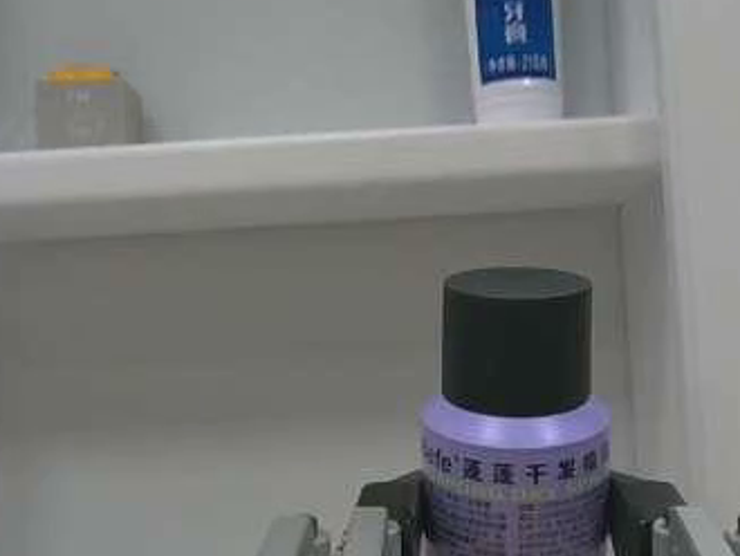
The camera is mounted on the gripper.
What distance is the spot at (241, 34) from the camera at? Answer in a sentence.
The distance from the camera to the spot at (241, 34) is 37.7 cm.
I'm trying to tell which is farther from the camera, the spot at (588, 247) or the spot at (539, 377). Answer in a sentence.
Between the spot at (588, 247) and the spot at (539, 377), the object deeper in the scene is the spot at (588, 247).
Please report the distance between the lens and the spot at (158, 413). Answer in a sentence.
The camera is separated from the spot at (158, 413) by 37.7 cm.
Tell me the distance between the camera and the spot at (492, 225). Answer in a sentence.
From where the picture was taken, the spot at (492, 225) is about 36.5 cm away.
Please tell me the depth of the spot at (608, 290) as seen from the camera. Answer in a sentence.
From where the picture was taken, the spot at (608, 290) is about 35.9 cm away.
